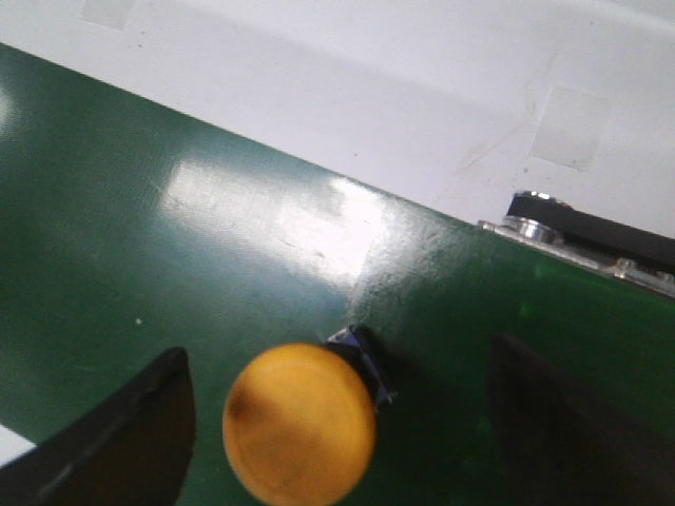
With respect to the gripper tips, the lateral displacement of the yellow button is 1.1 cm to the left.
